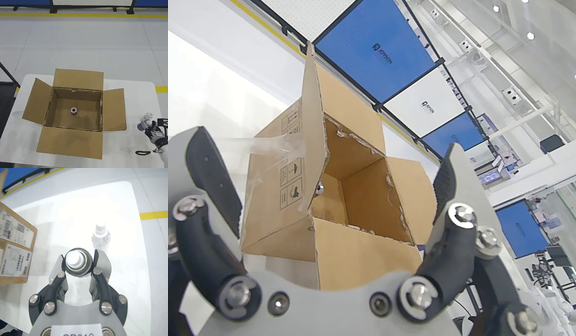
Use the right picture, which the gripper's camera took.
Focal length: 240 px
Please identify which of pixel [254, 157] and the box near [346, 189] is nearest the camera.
Pixel [254, 157] is nearer the lens.
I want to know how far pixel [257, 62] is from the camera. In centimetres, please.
Somewhere near 171.5cm.
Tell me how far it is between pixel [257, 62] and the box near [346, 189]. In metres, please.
About 1.590m.
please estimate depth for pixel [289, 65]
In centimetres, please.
Pixel [289, 65] sits about 210.6cm away.
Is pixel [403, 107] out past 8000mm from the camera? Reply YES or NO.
NO
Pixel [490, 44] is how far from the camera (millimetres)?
It's 6199mm away.
